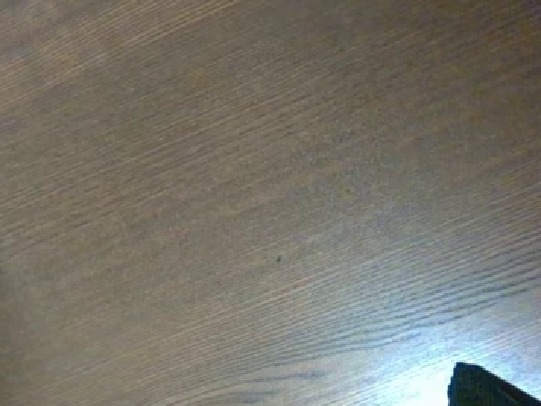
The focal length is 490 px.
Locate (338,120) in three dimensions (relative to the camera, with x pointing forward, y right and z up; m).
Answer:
(0.372, 0.047, 0.059)

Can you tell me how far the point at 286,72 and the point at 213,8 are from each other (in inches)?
2.81

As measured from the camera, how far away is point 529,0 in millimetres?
389

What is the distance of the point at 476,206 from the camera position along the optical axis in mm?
383

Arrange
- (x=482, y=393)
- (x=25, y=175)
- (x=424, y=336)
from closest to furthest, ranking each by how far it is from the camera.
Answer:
(x=482, y=393), (x=25, y=175), (x=424, y=336)

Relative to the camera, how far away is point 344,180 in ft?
1.220

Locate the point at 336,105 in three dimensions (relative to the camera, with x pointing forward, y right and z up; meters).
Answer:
(0.372, 0.046, 0.070)

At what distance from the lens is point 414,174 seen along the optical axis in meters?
0.378

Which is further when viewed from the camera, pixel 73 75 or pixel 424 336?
pixel 424 336

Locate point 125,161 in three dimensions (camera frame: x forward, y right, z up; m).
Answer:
(0.353, -0.107, 0.030)

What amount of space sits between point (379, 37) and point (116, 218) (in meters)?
0.232

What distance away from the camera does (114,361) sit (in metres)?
0.351

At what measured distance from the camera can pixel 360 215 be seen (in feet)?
1.223

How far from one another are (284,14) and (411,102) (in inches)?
4.38

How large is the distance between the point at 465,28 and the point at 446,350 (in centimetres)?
23.2

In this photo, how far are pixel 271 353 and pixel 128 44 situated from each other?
25.1 centimetres

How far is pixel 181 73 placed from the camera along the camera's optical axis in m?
0.359

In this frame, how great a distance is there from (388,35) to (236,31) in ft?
0.359

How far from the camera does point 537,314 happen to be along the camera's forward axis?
38.7 cm

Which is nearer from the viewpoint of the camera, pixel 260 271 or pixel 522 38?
pixel 260 271

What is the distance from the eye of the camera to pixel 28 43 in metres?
0.346

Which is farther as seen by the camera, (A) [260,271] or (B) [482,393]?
(A) [260,271]

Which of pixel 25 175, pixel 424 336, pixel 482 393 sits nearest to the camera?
pixel 482 393
